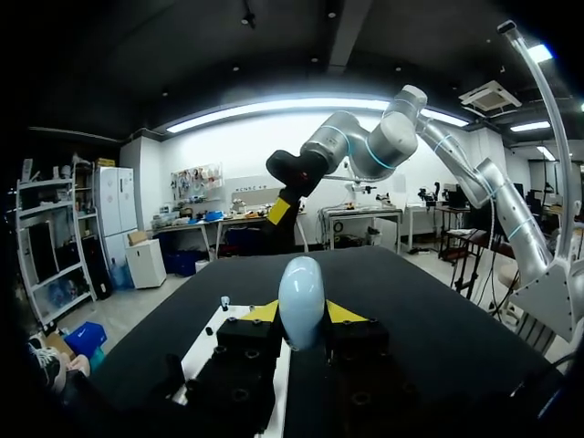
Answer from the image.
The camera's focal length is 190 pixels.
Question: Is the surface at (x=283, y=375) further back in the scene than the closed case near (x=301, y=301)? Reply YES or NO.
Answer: YES

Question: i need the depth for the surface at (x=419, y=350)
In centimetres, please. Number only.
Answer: 20.0

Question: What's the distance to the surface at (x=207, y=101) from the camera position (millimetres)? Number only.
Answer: 2359

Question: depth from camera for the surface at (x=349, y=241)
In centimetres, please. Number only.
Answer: 277.1

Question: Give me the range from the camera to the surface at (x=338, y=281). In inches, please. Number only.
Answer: 18.5

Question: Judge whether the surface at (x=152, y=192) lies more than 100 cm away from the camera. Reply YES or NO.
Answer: YES

